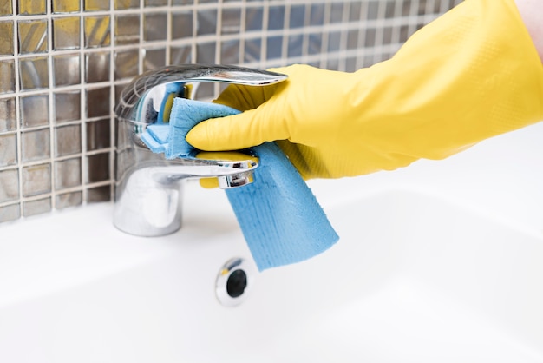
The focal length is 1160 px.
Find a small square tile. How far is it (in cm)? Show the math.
Position in the image: (35, 110)
Edges: (26, 128), (41, 95)
Size in the image = sqrt((41 - 26)**2 + (128 - 95)**2) = 36 px
True size ~ 2.5 cm
Distance from the camera = focal length * true size / size in the image = 1160 * 2.5 / 36 = 80.6 cm
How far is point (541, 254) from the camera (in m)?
0.87
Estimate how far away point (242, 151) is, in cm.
75.4
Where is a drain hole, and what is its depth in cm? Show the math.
Position in the image: (235, 281)
Edges: (222, 304), (246, 260)
Size in the image = sqrt((246 - 222)**2 + (304 - 260)**2) = 50 px
True size ~ 3.6 cm
Distance from the camera = focal length * true size / size in the image = 1160 * 3.6 / 50 = 83.5 cm
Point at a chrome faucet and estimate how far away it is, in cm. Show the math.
Position in the image: (152, 168)
Edges: (127, 231), (209, 66)
Size in the image = sqrt((209 - 127)**2 + (231 - 66)**2) = 184 px
True size ~ 12.4 cm
Distance from the camera = focal length * true size / size in the image = 1160 * 12.4 / 184 = 78.2 cm
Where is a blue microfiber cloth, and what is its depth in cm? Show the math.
Position in the image: (262, 201)
Edges: (172, 110), (319, 253)
Size in the image = sqrt((319 - 172)**2 + (253 - 110)**2) = 205 px
True size ~ 13.4 cm
Distance from the camera = focal length * true size / size in the image = 1160 * 13.4 / 205 = 75.8 cm
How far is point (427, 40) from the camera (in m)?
0.69
